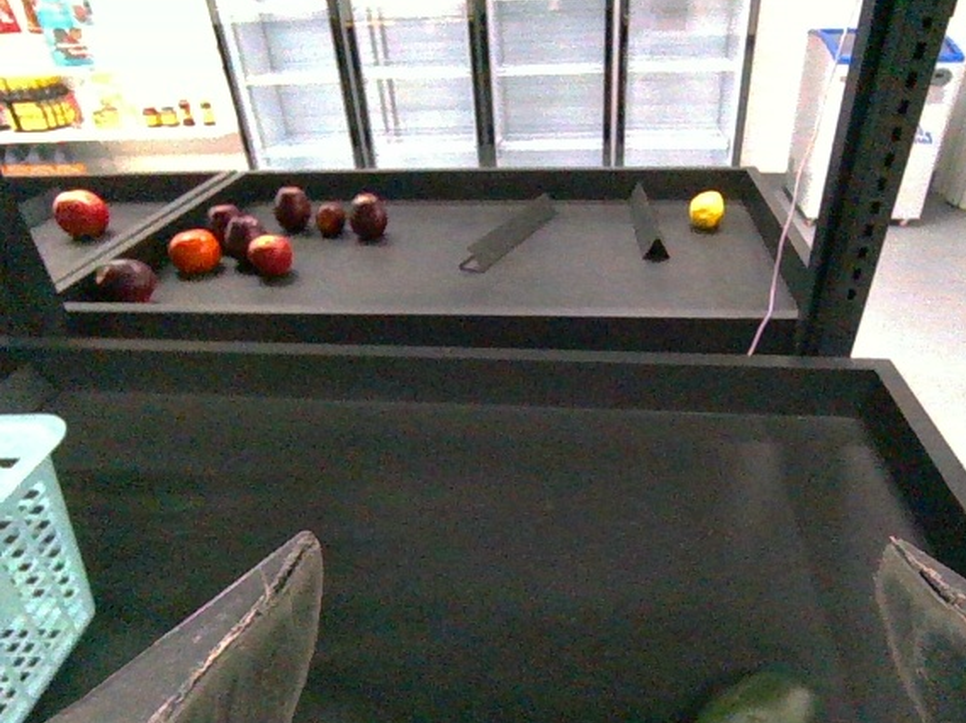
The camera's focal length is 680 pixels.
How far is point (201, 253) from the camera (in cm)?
123.0
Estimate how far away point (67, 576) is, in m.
0.544
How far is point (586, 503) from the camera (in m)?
0.715
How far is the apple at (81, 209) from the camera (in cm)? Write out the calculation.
True size ≈ 9.7 cm
Edge pixels: (81, 190), (81, 238)
Apparent size = 238 - 190 = 48 px
Distance = focal length × true size / apparent size = 680 × 9.7 / 48 = 137.4 cm
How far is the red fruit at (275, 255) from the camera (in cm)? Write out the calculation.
True size ≈ 7.4 cm
Edge pixels: (248, 255), (291, 255)
Apparent size = 291 - 248 = 43 px
Distance = focal length × true size / apparent size = 680 × 7.4 / 43 = 117.0 cm
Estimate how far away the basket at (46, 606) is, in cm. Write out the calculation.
True size ≈ 21.3 cm
Edge pixels: (46, 414), (46, 686)
Apparent size = 686 - 414 = 272 px
Distance = focal length × true size / apparent size = 680 × 21.3 / 272 = 53.2 cm
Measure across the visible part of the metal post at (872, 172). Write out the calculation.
True size ≈ 7.4 cm
Edge pixels: (832, 160), (901, 181)
Apparent size = √((901 - 832)² + (181 - 160)²) = 72 px
